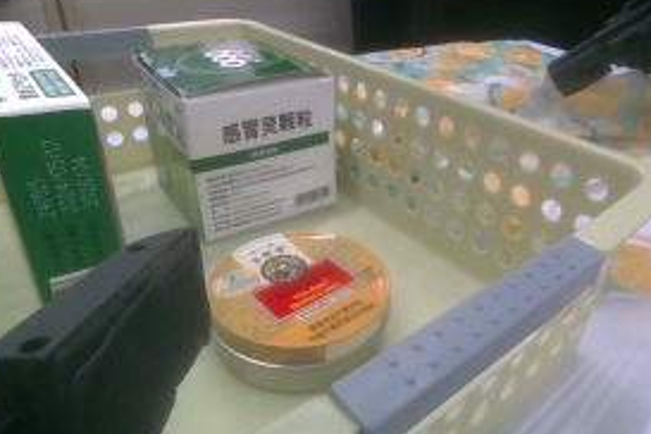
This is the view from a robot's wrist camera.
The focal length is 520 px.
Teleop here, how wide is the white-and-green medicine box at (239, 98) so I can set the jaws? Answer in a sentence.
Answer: Edge to edge, the white-and-green medicine box at (239, 98) spans 4.0 in.
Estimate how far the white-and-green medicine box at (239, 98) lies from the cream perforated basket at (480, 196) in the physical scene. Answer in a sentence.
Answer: Taking depth into account, the cream perforated basket at (480, 196) and the white-and-green medicine box at (239, 98) are 4.6 in apart.
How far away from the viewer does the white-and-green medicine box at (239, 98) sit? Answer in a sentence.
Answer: Relative to the camera, the white-and-green medicine box at (239, 98) sits at a depth of 9.3 in.
